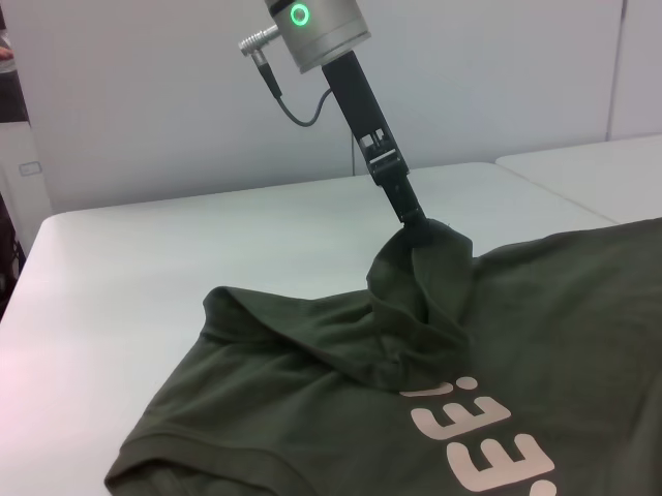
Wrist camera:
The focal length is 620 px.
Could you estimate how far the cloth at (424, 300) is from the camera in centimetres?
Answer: 47.7 cm.
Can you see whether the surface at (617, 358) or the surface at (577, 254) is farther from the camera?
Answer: The surface at (577, 254).
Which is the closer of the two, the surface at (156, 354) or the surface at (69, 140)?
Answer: The surface at (156, 354).
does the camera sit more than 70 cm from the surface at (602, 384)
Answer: Nope.
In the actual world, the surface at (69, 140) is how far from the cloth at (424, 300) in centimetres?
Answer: 50.5 cm.
